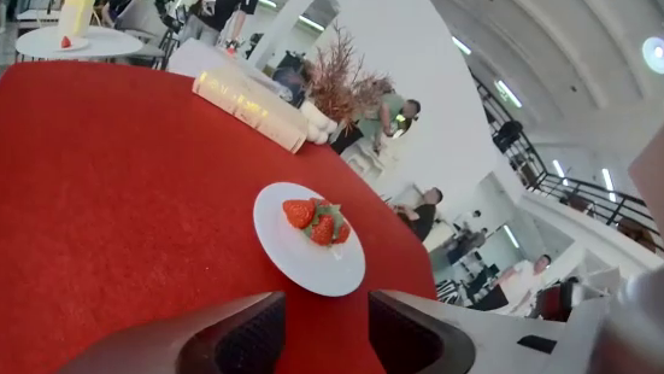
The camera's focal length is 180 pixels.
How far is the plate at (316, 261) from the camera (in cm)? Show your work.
Actual size ≈ 14.3 cm
Edges: (262, 192), (355, 289)
Apparent size = √((355 − 262)² + (289 − 192)²) = 134 px
Depth = focal length × actual size / apparent size = 180 × 14.3 / 134 = 19.2 cm
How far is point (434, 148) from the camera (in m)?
2.543
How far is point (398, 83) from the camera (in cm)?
243.6
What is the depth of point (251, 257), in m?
0.142
